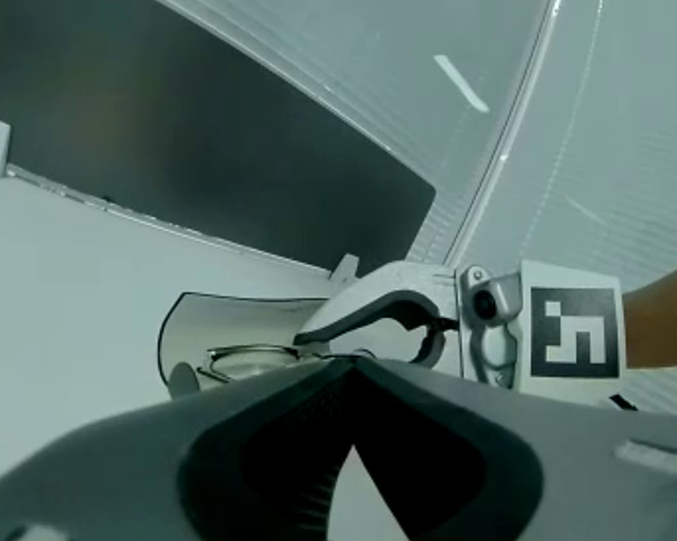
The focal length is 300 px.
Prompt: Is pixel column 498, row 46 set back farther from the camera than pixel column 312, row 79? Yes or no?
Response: Yes.

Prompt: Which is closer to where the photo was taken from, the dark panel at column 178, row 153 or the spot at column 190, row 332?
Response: The spot at column 190, row 332 sits closer.

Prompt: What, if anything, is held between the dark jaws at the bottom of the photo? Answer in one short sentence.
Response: The dark jaws at the bottom don't appear to be holding anything.

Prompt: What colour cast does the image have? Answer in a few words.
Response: A cool, greenish-grey tint

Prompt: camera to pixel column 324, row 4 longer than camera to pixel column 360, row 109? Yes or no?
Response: No.

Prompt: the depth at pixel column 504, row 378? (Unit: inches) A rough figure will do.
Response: Around 7 in.

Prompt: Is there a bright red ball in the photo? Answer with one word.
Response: No

